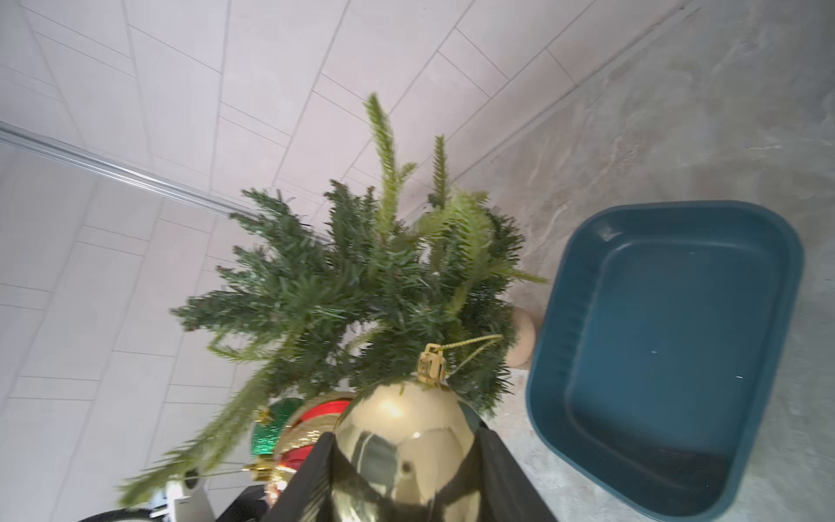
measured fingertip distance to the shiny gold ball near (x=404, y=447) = 0.022 metres
